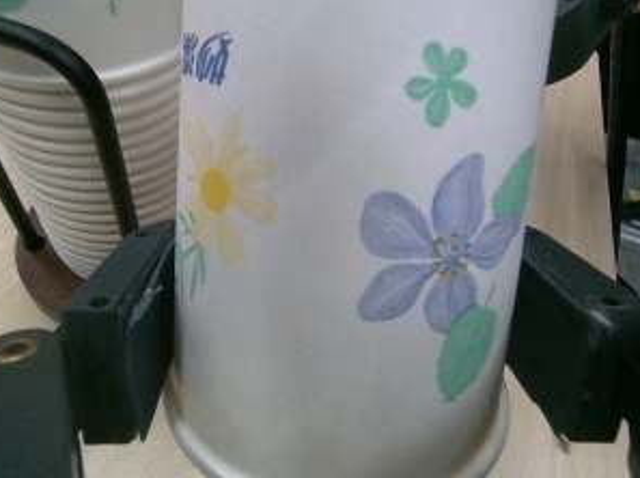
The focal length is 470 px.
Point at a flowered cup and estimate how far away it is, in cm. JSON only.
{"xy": [365, 65], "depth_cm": 4.7}
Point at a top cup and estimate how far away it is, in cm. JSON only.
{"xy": [100, 3], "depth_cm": 11.7}
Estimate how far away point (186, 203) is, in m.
0.063
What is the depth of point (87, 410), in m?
0.067
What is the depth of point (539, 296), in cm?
6.9
